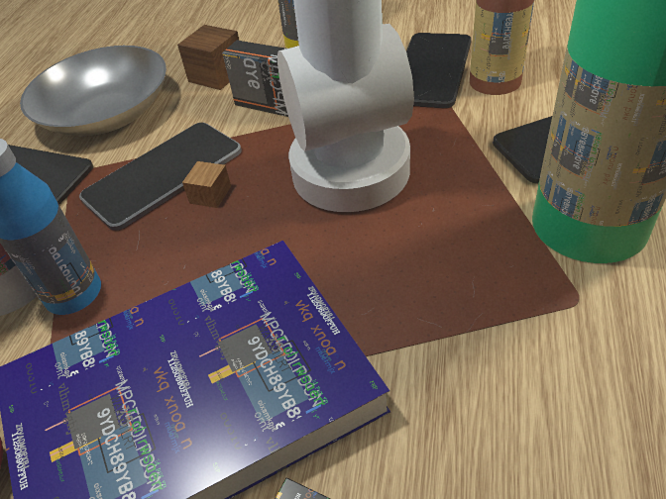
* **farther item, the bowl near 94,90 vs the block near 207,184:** the bowl
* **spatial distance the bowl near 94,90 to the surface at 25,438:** 19 inches
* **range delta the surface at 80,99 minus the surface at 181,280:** 8 inches
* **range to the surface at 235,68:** 25 inches
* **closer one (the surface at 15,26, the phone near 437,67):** the phone near 437,67
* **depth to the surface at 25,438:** 15 inches
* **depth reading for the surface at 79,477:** 14 inches
